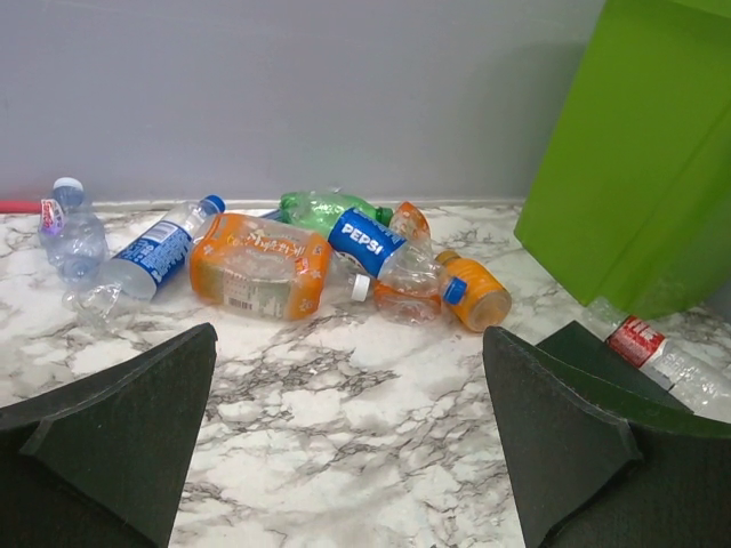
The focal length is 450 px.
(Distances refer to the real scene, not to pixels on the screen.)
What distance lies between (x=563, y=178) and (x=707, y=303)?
12.92 inches

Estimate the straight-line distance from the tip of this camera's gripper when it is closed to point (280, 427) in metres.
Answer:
0.294

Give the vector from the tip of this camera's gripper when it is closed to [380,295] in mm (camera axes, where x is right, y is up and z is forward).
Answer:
(20, 1, 378)

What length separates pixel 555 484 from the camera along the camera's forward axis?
0.301 feet

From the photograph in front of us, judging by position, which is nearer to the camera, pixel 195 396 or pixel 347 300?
pixel 195 396

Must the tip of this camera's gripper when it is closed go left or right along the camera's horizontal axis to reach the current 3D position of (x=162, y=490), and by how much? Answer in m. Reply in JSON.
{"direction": "left", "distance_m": 0.045}

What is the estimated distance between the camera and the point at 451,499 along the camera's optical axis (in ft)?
1.272

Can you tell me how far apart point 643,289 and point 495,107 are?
35.9cm

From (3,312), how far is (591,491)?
1.798ft

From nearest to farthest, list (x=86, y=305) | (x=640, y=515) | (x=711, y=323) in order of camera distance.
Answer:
(x=640, y=515) → (x=86, y=305) → (x=711, y=323)

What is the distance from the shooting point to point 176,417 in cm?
11.9

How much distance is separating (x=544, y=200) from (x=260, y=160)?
42.8 centimetres

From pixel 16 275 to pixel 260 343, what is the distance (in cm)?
27.9

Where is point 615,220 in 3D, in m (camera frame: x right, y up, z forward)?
(0.314, 0.075, 0.568)

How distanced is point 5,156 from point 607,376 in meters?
0.766

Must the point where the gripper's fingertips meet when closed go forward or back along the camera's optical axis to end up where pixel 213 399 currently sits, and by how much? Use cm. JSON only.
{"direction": "forward", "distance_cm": 26.9}

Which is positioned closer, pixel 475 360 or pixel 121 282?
pixel 121 282

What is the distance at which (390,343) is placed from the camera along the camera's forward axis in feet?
1.685

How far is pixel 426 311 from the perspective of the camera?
0.528 metres

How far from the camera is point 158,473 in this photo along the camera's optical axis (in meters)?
0.109

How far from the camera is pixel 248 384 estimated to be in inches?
17.20

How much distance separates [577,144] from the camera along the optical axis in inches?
23.78

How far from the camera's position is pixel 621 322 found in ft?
1.774

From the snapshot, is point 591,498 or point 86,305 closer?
point 591,498

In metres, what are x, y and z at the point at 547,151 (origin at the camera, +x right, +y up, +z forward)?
(0.263, 0.189, 0.657)

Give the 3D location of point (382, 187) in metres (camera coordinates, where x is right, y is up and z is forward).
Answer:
(0.021, 0.154, 0.754)

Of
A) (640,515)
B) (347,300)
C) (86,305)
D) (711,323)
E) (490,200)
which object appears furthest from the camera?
(490,200)
